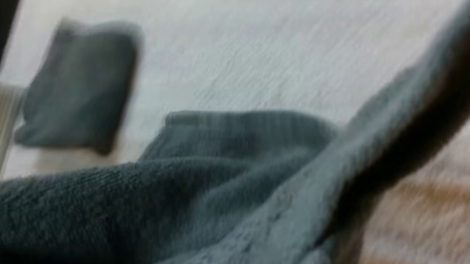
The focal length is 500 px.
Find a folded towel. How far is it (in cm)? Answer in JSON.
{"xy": [79, 87], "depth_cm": 51.8}
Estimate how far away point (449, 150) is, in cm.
34.6
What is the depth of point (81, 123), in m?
0.506
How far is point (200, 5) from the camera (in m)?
0.481
